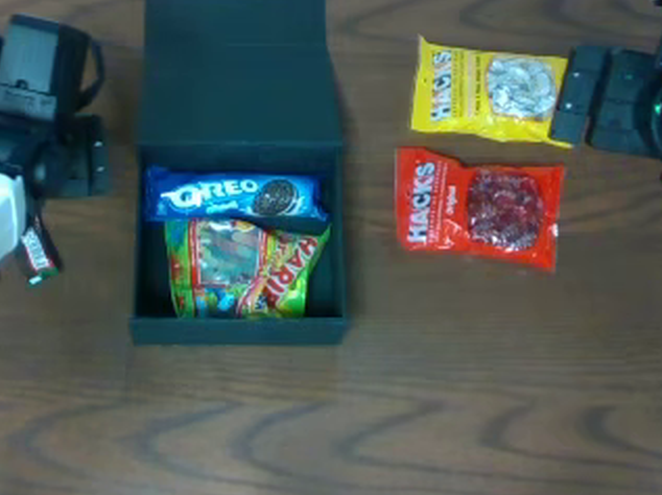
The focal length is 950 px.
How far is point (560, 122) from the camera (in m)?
0.666
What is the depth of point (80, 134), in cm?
77.5
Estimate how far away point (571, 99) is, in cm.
65.6
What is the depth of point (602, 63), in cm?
64.9
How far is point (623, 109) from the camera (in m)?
0.636
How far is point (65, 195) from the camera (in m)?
0.780
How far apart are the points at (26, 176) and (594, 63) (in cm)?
38.8
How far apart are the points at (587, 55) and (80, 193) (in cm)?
39.8
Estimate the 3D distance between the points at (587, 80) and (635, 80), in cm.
3.2
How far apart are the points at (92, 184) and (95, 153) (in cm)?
2.6
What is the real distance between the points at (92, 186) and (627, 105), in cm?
41.7
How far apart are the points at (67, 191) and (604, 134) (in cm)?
40.9
